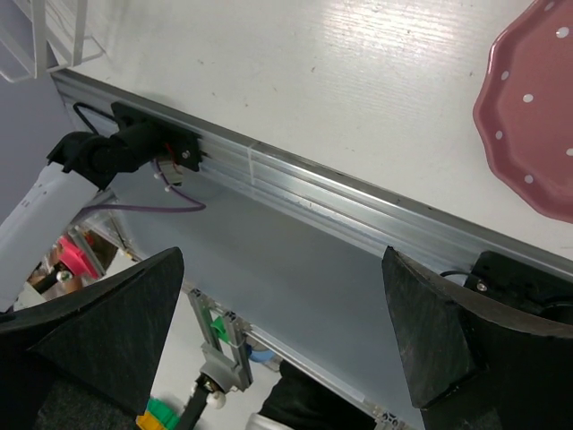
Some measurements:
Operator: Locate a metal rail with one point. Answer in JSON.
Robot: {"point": [295, 179]}
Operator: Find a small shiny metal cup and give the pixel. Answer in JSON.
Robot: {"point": null}
